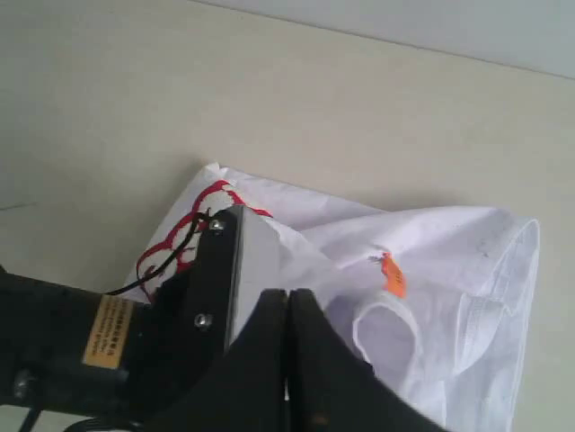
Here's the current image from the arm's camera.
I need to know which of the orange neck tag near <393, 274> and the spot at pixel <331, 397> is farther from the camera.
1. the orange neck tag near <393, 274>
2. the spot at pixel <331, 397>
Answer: 1
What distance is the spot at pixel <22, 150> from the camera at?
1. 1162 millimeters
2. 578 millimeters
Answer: 2
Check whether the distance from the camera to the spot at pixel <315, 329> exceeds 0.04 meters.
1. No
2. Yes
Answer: 2
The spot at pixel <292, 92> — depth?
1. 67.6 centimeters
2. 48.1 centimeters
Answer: 2
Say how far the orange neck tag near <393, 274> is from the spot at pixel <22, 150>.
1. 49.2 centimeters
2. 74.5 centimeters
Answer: 1
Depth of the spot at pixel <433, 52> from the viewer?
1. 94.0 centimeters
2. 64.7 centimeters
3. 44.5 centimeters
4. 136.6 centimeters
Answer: 3
